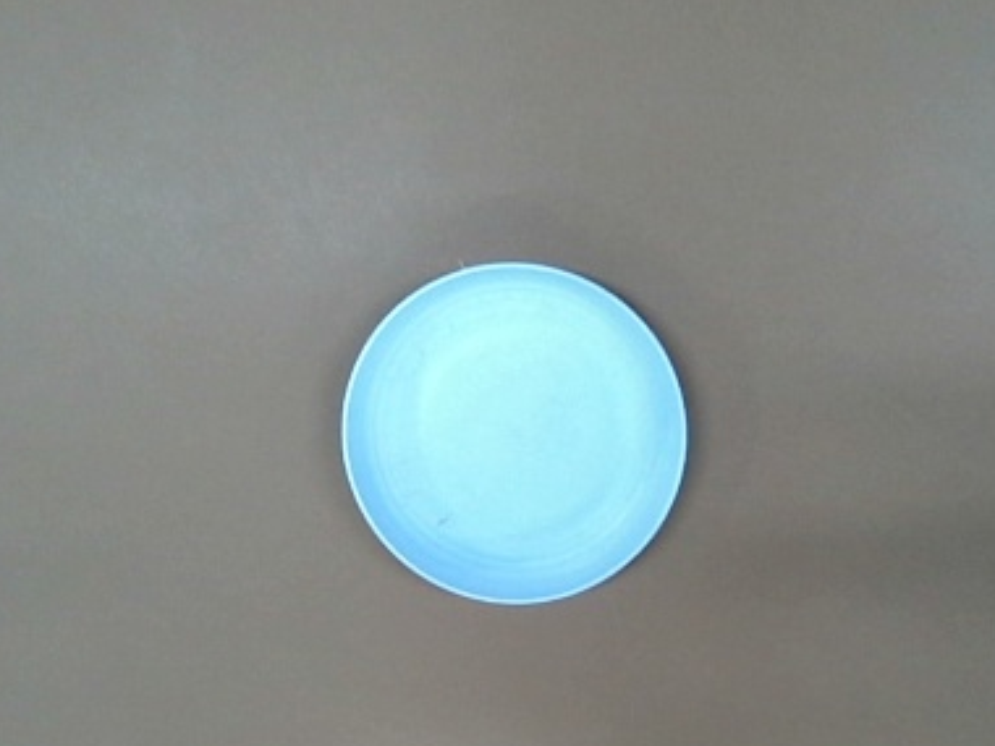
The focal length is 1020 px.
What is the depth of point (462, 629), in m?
0.635
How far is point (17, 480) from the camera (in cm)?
62.5
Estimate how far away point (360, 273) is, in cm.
59.7
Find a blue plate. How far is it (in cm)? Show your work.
Pixel: (514, 412)
Endpoints: (344, 434), (684, 434)
Apparent size = 684 - 344 = 340 px
Real size ≈ 19.8 cm
Depth = focal length × real size / apparent size = 1020 × 19.8 / 340 = 59.4 cm
